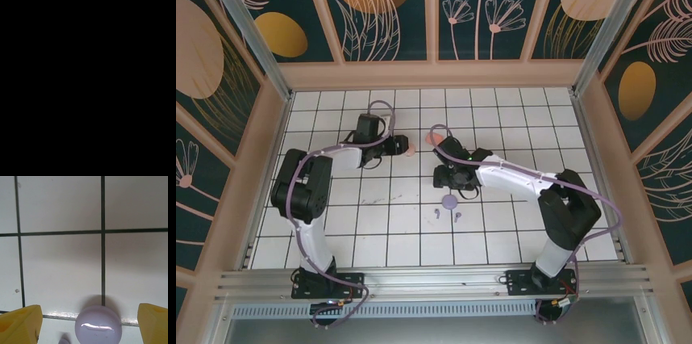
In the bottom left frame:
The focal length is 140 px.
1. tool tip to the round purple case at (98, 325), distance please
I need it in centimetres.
The gap is 6.3 centimetres.
